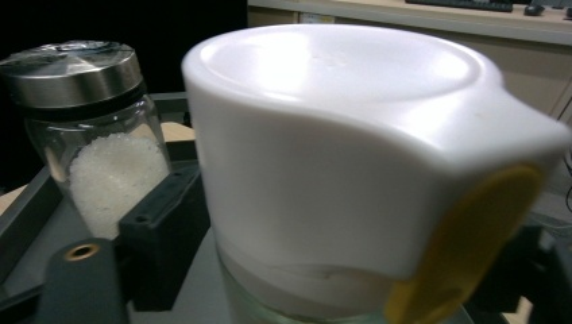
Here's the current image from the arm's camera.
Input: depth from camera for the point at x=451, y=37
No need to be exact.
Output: 1201 mm
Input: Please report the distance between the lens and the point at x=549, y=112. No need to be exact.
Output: 1126 mm
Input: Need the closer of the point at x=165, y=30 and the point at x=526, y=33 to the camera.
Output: the point at x=165, y=30
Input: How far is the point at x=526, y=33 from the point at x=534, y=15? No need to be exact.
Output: 188 mm
